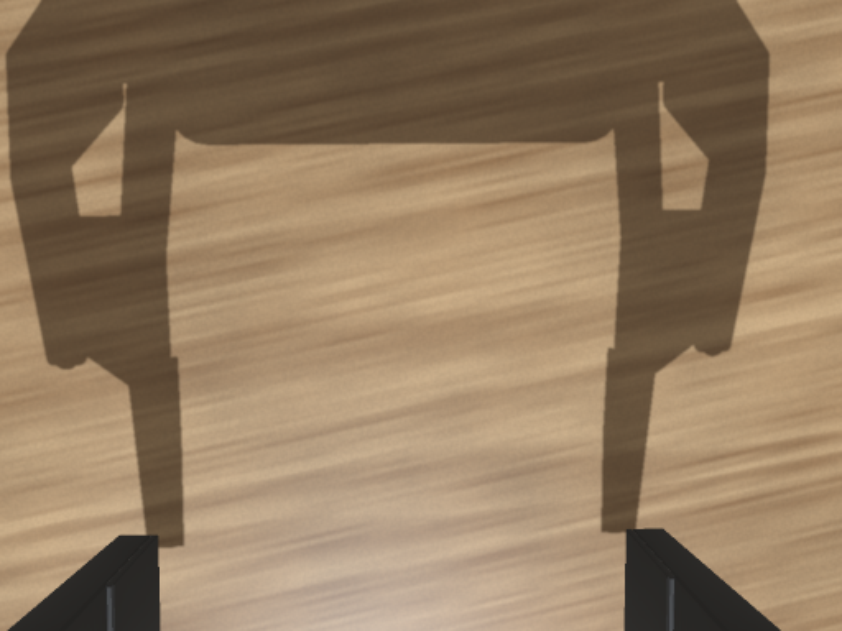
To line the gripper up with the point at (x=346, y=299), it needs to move one centimetre to the left.
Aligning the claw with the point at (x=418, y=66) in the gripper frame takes one centimetre to the right and ten centimetres up.
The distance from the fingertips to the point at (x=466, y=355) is five centimetres.
